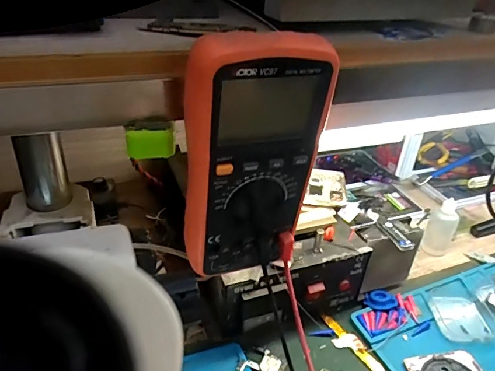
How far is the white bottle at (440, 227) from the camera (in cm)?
55.8
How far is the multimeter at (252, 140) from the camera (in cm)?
28.3
